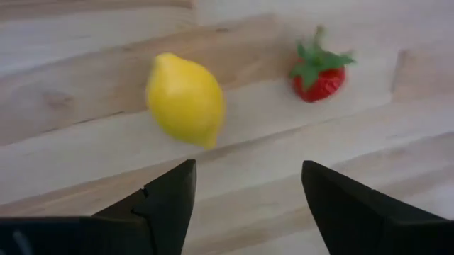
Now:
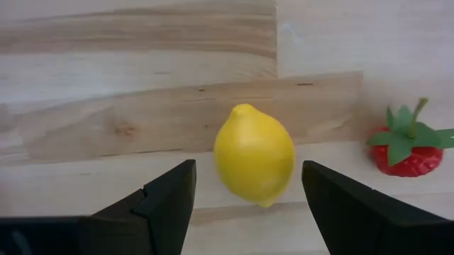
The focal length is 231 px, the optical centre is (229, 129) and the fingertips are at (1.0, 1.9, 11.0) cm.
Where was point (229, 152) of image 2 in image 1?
[160, 101]
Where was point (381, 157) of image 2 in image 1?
[297, 86]
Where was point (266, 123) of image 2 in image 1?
[188, 68]
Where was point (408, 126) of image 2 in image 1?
[314, 53]
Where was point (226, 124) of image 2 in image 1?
[152, 76]
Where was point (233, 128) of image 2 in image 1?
[159, 79]
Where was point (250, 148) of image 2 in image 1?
[179, 94]
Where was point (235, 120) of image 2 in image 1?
[160, 70]
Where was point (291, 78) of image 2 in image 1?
[210, 25]
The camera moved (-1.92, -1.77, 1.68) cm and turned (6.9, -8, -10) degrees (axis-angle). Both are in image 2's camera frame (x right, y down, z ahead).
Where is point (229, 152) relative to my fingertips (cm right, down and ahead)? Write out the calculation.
In image 1: (160, 101)
Lens distortion: small
Corrected for the turn = (160, 101) rotated by (-6.9, 8, 10) degrees = (198, 121)
Disparity in x = 198 - 229 = -31 px
Pixels from centre = 198 - 229 = -31 px
Depth = (focal length × move right - pixels from centre × move ahead) / disparity = (231 × (-1.92) - (-31) × 1.68) / (-31) = (-443.52 - (-52.08)) / (-31) = -391.44 / (-31) = 12.6 cm
Right of the camera = (x - centre x) × depth / focal length = (229 - 229) × 12.6 / 231 = 0.0 cm
Down from the camera = (y - centre y) × depth / focal length = (152 - 129) × 12.6 / 231 = 1.3 cm
From the fingertips = (right, down, depth) - fingertips = (0.0, 1.3, 12.6) - (1.0, 1.9, 11.0) = (-1.0, -0.6, 1.6) cm
Between the fingers? no
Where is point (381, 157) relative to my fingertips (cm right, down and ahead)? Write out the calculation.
In image 1: (297, 86)
Lens distortion: small
Corrected for the turn = (297, 86) rotated by (-6.9, 8, 10) degrees = (337, 128)
Disparity in x = 337 - 381 = -44 px
Pixels from centre = 337 - 229 = 108 px
Depth = (focal length × move right - pixels from centre × move ahead) / disparity = (231 × (-1.92) - 108 × 1.68) / (-44) = (-443.52 - 181.44) / (-44) = -624.96 / (-44) = 14.2 cm
Right of the camera ≈ 9.5 cm
Down from the camera ≈ 1.7 cm
From the fingertips = (right, down, depth) - fingertips = (9.5, 1.7, 14.2) - (1.0, 1.9, 11.0) = (8.5, -0.2, 3.2) cm
Between the fingers? no
